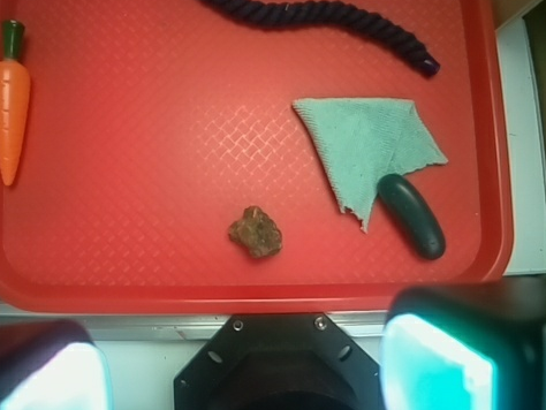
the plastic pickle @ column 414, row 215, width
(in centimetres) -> 2.6 centimetres
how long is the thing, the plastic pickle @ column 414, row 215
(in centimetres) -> 7.1 centimetres
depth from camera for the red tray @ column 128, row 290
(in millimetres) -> 284 millimetres
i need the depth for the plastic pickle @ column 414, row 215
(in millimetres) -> 275 millimetres
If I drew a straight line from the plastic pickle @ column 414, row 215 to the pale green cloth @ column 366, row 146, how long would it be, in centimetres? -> 6.2 centimetres
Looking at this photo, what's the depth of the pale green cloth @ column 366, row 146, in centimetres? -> 28.8 centimetres
